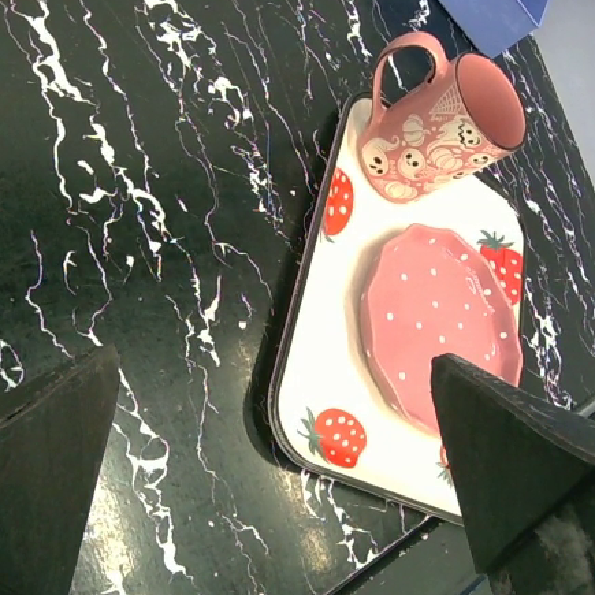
Does the pink mug have a width larger than 8 centimeters? Return JSON.
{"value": true}

What's the 3D distance the pink mug located at 460,123 to the pink dish located at 435,301 in centimetres? Return JSON.
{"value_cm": 16}

Estimate how far from the lens the pink dish is. Give it in centimetres. Return JSON.
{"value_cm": 49}

